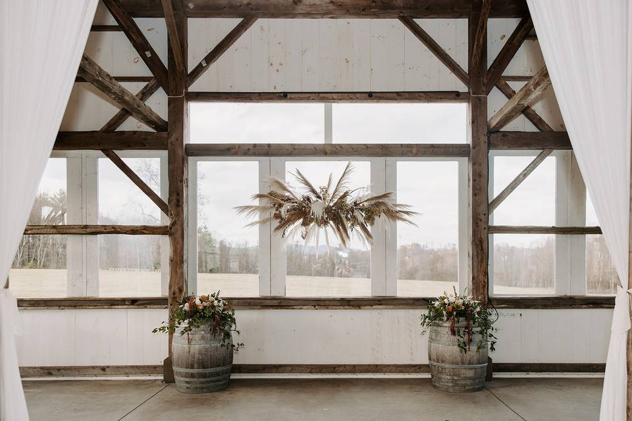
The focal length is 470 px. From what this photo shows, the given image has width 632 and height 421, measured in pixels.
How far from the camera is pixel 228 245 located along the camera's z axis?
5941mm

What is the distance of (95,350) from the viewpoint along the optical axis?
226 inches

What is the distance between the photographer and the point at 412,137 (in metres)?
5.99

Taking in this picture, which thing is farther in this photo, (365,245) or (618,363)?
(365,245)

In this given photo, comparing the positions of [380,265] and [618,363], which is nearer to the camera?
[618,363]

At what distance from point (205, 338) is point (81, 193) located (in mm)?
2521

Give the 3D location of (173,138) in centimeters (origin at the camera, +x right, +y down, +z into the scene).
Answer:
(-172, -87, 568)

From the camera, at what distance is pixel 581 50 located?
9.97ft

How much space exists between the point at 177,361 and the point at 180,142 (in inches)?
99.7

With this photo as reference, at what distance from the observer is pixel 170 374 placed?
5445 mm

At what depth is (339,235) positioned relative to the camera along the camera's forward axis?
5.57 meters

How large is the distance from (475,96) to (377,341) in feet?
10.6

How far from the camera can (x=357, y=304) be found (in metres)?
5.75

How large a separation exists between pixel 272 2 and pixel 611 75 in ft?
13.0

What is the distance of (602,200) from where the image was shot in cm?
303

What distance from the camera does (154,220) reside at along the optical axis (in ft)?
19.4

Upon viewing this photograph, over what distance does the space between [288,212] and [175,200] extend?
4.46ft

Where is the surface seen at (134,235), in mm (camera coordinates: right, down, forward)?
(-2250, 306, 5824)

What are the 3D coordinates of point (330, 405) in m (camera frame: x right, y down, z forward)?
(0.15, 1.96, 4.71)

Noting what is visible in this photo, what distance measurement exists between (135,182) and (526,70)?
5.11 meters
